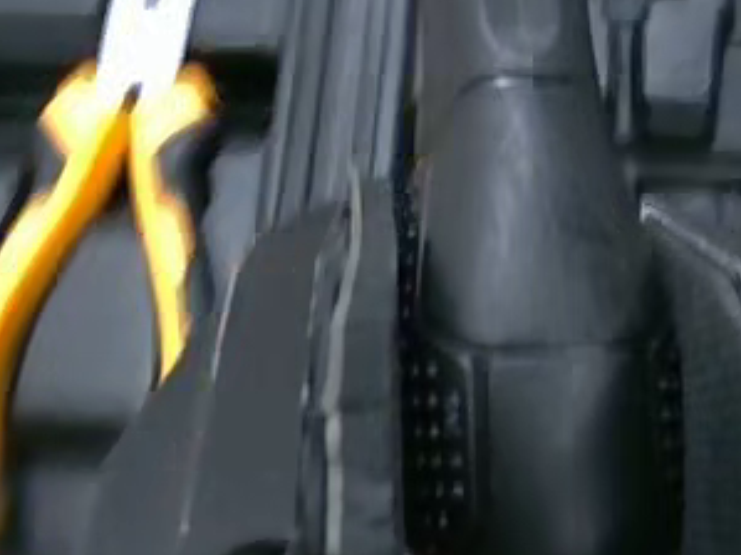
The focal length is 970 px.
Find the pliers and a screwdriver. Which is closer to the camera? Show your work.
Pliers: at (83, 221), depth ≈ 18.6 cm
Screwdriver: at (514, 177), depth ≈ 8.2 cm
Compare the depths: 8.2 < 18.6
Closer: screwdriver
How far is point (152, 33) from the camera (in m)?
0.200
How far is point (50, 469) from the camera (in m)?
0.175
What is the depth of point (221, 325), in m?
0.070
